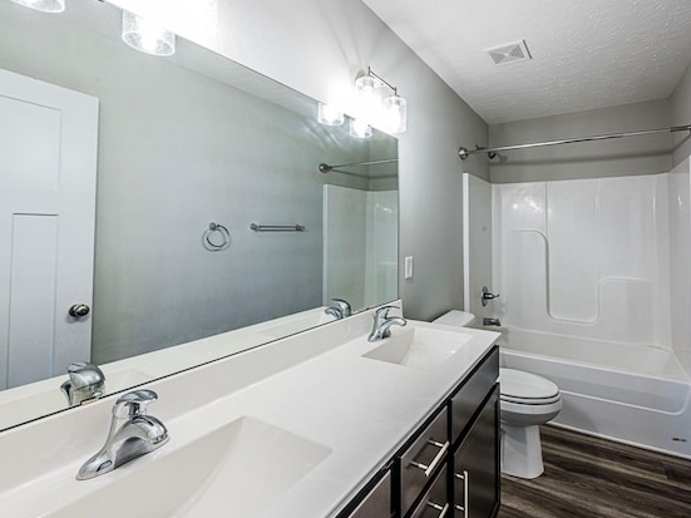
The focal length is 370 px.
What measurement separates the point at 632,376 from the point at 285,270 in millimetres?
2285

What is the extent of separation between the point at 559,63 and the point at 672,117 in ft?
3.94

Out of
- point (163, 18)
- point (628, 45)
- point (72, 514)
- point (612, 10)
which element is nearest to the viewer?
point (72, 514)

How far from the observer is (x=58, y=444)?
0.72 m

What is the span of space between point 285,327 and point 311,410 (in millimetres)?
395

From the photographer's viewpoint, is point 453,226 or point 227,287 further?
point 453,226

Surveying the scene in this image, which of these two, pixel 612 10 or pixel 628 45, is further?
pixel 628 45

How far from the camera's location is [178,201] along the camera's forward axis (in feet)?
3.14

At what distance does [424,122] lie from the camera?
7.22 feet

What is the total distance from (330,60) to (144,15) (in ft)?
2.45

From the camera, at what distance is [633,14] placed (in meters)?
1.69

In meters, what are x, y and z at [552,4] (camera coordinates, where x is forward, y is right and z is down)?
(1.63, 0.95, -1.16)

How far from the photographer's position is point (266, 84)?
47.5 inches

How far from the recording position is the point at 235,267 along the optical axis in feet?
3.64

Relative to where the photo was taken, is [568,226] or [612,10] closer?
[612,10]

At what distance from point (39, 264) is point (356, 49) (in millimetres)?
1448

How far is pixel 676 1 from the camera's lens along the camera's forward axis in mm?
1589

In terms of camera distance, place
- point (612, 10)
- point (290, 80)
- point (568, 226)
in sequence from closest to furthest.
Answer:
point (290, 80) → point (612, 10) → point (568, 226)

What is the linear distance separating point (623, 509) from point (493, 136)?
2905mm

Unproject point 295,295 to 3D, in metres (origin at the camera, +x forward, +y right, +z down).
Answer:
(1.32, -0.17, 0.13)

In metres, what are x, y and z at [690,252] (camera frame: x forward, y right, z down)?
(2.16, 2.14, -0.04)

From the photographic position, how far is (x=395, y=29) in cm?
189

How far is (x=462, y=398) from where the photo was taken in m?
1.14
